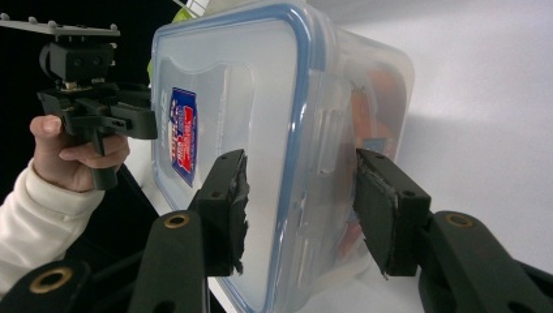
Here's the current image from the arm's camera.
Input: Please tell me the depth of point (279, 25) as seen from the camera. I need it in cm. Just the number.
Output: 8.9
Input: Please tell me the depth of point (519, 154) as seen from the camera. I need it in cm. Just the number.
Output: 12.1
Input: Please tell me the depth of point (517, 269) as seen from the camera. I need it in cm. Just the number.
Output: 5.4
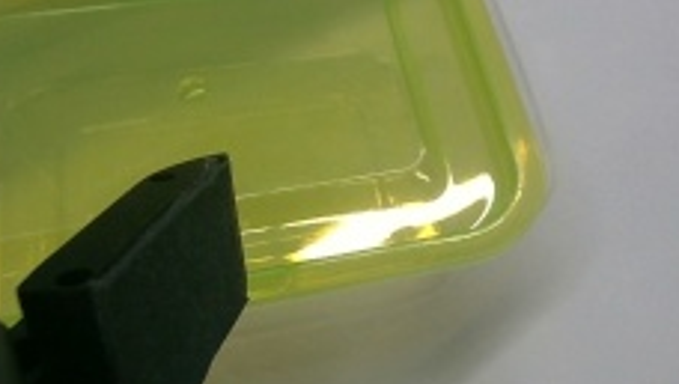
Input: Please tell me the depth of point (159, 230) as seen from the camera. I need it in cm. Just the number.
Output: 8.5
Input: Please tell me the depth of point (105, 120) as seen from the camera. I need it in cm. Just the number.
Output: 19.2
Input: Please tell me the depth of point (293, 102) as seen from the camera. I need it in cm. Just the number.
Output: 19.6
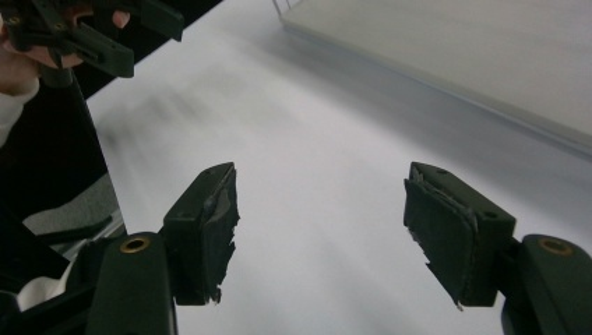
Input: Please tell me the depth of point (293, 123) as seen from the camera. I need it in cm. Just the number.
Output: 28.7
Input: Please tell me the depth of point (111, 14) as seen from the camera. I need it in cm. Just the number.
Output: 26.1
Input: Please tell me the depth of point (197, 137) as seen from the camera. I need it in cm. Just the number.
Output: 32.9
